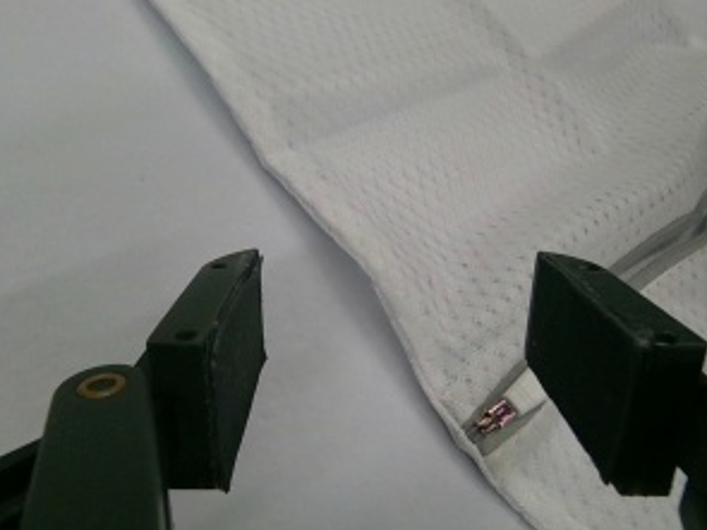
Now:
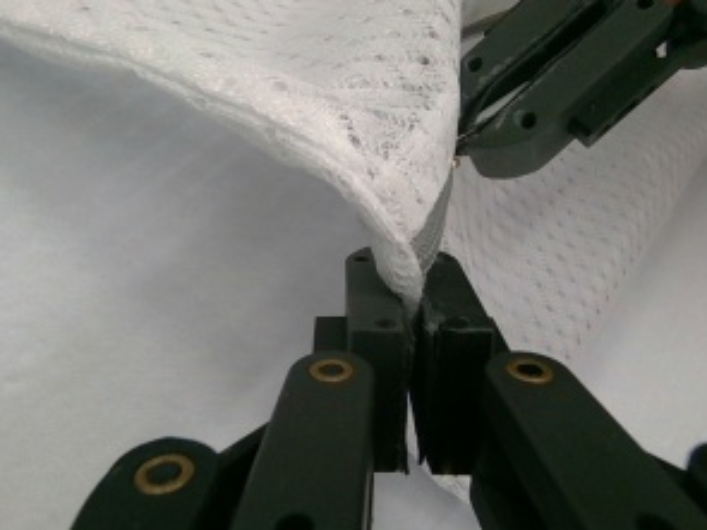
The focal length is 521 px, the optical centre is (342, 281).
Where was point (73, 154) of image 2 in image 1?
[323, 270]
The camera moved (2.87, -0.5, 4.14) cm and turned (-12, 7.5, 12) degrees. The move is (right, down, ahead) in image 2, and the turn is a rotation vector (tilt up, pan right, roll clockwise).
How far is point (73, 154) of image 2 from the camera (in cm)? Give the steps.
Match in image 1: (323, 270)
Lens distortion: small
With the camera's turn undone = (323, 270) rotated by (12, -7.5, -12) degrees = (239, 170)
Parallax in x = 239 − 73 = 166 px
Pixels from centre = 239 − 342 = -103 px
Depth = (focal length × move right − pixels from centre × move ahead) ÷ parallax = (521 × 2.87 − (-103) × 4.14) ÷ 166 = (1495.27 − (-426.42)) ÷ 166 = 1921.69 ÷ 166 = 11.6 cm
